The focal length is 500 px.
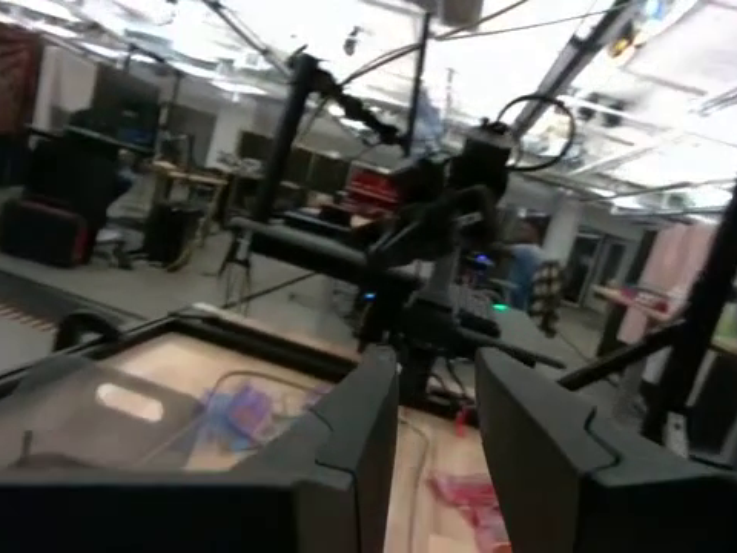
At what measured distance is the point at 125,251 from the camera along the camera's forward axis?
478.7 cm

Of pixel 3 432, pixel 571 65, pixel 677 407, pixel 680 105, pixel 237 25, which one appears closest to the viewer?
pixel 3 432

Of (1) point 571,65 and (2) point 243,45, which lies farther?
(2) point 243,45

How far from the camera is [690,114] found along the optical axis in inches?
176.95

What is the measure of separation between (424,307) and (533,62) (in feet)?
13.90

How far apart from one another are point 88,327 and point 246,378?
200 millimetres

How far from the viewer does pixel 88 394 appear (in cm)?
40.9

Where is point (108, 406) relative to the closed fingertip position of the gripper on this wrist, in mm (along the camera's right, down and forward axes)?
(-225, 85, 300)

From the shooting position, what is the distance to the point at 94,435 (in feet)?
1.34

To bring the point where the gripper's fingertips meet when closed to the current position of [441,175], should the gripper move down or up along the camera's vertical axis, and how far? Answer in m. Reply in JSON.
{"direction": "up", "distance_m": 0.132}

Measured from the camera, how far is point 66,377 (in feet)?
1.32

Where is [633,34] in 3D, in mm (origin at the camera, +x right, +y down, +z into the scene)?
(2074, -1894, 3782)

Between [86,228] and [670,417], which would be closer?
[670,417]

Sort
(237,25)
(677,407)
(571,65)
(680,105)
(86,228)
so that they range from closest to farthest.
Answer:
1. (677,407)
2. (571,65)
3. (86,228)
4. (680,105)
5. (237,25)

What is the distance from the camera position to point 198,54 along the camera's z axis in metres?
5.20

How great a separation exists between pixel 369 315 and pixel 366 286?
8.9 cm

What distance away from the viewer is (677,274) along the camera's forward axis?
12.280 feet

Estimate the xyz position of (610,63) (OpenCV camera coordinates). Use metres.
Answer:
(2.063, -1.814, 4.134)

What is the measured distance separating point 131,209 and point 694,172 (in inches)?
221.20

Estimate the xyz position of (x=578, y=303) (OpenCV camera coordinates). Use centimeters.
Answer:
(215.1, 27.5, 499.2)

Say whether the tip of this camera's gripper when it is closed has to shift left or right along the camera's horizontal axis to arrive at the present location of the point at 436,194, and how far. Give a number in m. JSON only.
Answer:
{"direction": "right", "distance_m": 0.061}

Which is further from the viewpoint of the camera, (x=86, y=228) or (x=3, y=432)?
(x=86, y=228)

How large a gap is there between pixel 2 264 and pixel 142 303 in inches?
39.65

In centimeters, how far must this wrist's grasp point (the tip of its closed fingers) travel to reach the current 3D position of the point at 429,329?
60.4

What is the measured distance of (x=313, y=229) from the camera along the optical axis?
129.6 cm

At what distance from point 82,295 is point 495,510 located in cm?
358.6

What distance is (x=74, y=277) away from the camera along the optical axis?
3803 mm
